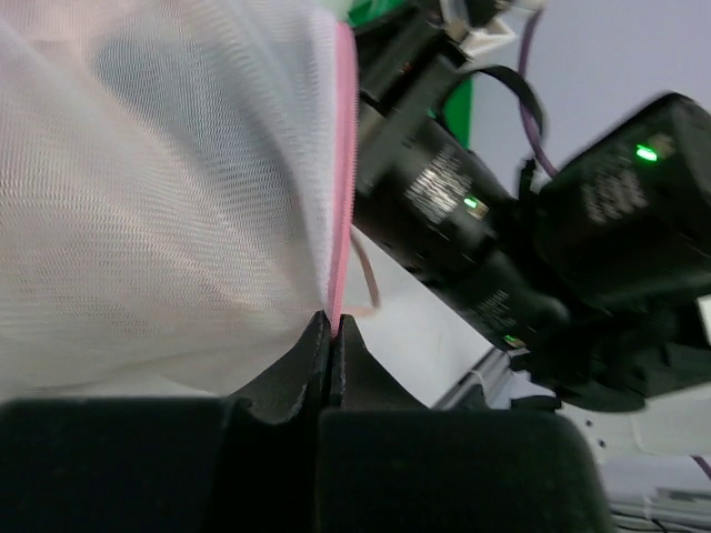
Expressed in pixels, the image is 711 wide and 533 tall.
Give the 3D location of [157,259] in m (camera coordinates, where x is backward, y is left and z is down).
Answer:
(-0.163, 0.074, -0.004)

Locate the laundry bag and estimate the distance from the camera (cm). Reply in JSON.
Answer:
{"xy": [166, 200], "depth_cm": 16.2}

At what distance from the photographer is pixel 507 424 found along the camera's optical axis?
32mm

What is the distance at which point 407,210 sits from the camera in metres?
0.171

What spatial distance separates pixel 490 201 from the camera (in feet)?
0.581

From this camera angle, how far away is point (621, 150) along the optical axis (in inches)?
5.40

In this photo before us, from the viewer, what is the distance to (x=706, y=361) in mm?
188

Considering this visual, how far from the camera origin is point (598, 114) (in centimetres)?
69.1

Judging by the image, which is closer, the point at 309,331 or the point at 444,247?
the point at 309,331

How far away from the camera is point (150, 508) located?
0.029 meters

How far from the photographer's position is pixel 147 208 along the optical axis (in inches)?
6.36

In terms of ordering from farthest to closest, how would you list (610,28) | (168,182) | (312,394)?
(610,28) > (168,182) > (312,394)

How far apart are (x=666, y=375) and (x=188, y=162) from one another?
0.224 m

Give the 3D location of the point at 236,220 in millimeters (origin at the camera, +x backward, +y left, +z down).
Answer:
(-162, 44, -18)

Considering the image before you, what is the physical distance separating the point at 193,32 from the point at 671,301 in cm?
20.8

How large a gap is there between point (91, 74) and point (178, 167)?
44 millimetres

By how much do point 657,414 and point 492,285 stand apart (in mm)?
326

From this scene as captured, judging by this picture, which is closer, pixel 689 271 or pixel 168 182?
pixel 689 271
